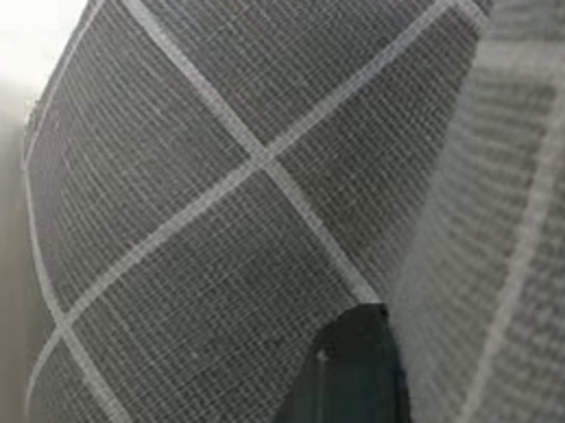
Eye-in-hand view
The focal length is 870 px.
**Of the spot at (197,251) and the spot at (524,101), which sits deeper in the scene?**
spot at (197,251)

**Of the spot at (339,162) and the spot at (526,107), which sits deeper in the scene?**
spot at (339,162)

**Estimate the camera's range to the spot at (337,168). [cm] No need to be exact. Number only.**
11

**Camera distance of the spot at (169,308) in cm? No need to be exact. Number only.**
11

